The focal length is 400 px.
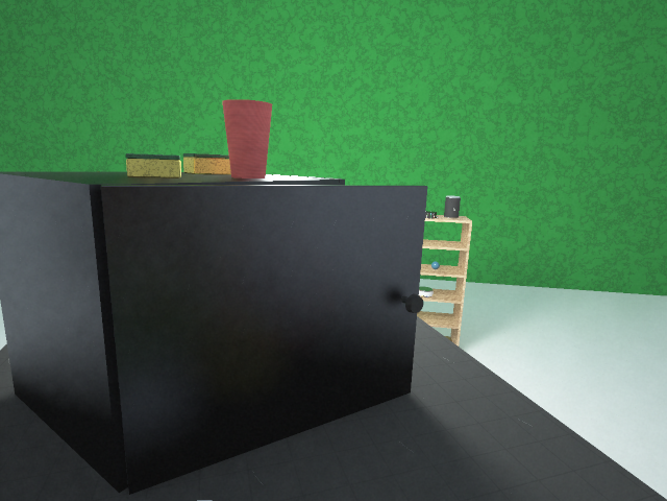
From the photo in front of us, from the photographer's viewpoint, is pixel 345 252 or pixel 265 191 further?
pixel 345 252

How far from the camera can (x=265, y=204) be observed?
17.08 inches

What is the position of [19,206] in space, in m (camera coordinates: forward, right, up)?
(0.460, -0.366, 0.052)

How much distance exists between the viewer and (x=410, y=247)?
0.562 meters

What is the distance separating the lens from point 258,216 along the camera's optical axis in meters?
0.433

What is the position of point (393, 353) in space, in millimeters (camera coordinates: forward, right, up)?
(587, 89, -152)

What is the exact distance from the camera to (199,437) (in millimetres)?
448

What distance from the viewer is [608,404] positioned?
1682 millimetres

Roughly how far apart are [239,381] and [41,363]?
0.869 ft

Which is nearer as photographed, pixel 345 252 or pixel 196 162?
pixel 345 252

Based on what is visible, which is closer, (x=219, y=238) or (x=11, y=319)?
(x=219, y=238)

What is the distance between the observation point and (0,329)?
2.198 m

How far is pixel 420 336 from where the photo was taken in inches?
33.05

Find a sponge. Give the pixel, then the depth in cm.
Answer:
[153, 166], 50.5 cm

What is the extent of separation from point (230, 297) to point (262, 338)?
6.7cm

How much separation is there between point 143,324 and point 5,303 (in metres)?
0.308

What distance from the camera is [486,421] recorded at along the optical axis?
566mm

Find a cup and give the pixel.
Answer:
(247,137)

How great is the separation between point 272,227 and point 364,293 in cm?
16.6
